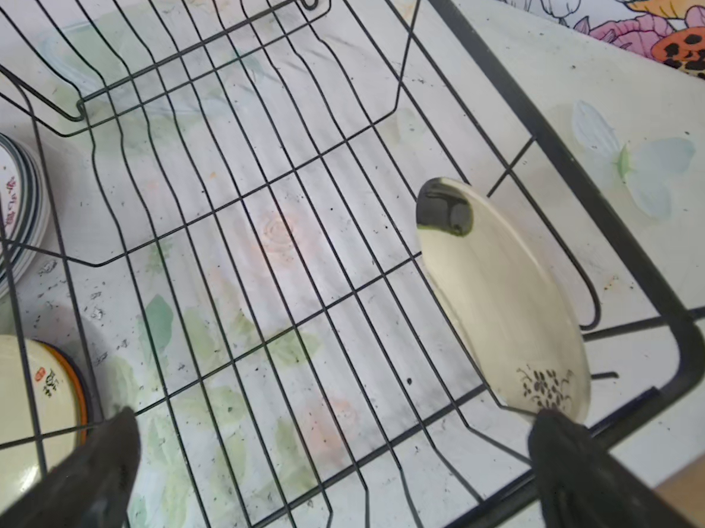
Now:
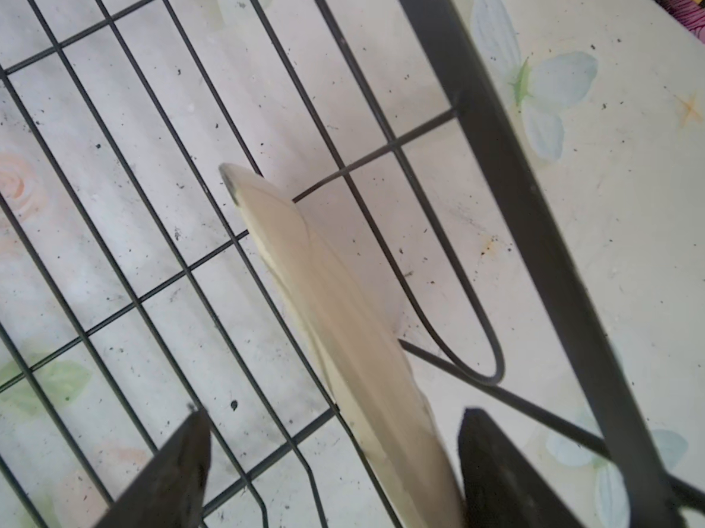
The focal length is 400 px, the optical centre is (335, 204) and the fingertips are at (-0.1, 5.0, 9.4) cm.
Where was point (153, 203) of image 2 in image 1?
[366, 237]
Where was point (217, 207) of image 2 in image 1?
[402, 239]
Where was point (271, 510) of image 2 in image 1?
[440, 447]
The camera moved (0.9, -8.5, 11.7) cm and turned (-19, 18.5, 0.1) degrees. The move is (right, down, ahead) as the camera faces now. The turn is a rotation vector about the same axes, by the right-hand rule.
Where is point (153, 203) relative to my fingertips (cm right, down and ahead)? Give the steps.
Match in image 1: (366, 237)
Lens distortion: small
Without the rotation = (366, 237) rotated by (19, -18.5, -0.1) degrees = (232, 100)
Shift in y = 100 - 203 = -103 px
Pixels from centre = 100 - 204 = -104 px
Depth = (focal length · move down - pixels from centre · move ahead) / shift = (400 · (-8.5) - (-104) · 11.7) / (-103) = (-3400 - (-1216.8)) / (-103) = -2183.2 / (-103) = 21.2 cm
Right of the camera = (x - centre x) · depth / focal length = (153 - 335) · 21.2 / 400 = -9.6 cm
Down from the camera = (y - centre y) · depth / focal length = (203 - 204) · 21.2 / 400 = -0.1 cm
From the fingertips = (right, down, depth) - fingertips = (-9.6, -0.1, 21.2) - (-0.1, 5.0, 9.4) = (-9.5, -5.1, 11.8) cm
Is that point where the fingertips would close? no
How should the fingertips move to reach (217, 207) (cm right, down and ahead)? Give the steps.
Match in image 1: (402, 239)
Lens distortion: small
Without the rotation = (402, 239) rotated by (19, -18.5, -0.1) degrees = (270, 103)
Shift in y = 103 - 207 = -104 px
Pixels from centre = 103 - 204 = -101 px
Depth = (focal length · move down - pixels from centre · move ahead) / shift = (400 · (-8.5) - (-101) · 11.7) / (-104) = (-3400 - (-1181.7)) / (-104) = -2218.3 / (-104) = 21.3 cm
Right of the camera = (x - centre x) · depth / focal length = (217 - 335) · 21.3 / 400 = -6.3 cm
Down from the camera = (y - centre y) · depth / focal length = (207 - 204) · 21.3 / 400 = 0.2 cm
From the fingertips = (right, down, depth) - fingertips = (-6.3, 0.2, 21.3) - (-0.1, 5.0, 9.4) = (-6.2, -4.8, 11.9) cm
Is that point where the fingertips would close? no
